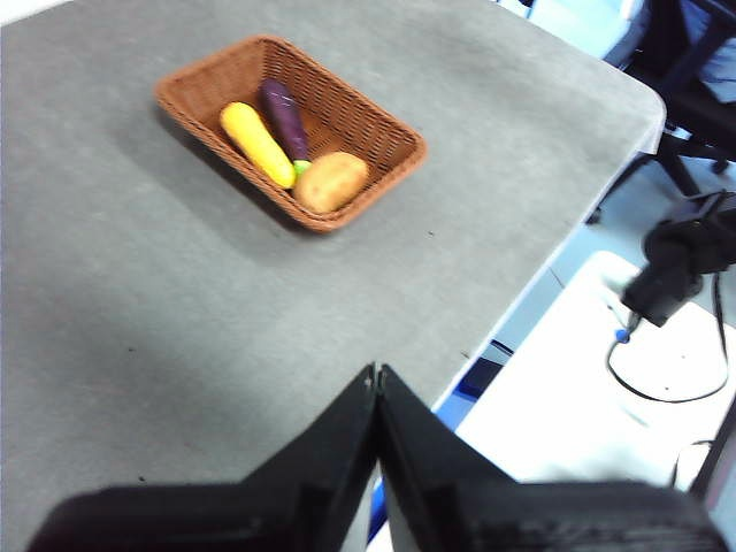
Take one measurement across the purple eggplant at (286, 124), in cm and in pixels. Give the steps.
Physical size ~ 3.6 cm
Edges: (274, 131), (299, 118)
Size in the image = sqrt((299 - 274)**2 + (131 - 118)**2) = 28 px
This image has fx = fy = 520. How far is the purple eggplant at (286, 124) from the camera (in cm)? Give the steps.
Depth = focal length * physical size / size in the image = 520 * 3.6 / 28 = 66.9 cm
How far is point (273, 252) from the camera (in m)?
0.577
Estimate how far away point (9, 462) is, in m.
0.429
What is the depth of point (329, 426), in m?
0.097
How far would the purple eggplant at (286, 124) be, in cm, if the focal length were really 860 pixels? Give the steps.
Depth = focal length * physical size / size in the image = 860 * 3.6 / 28 = 110.6 cm
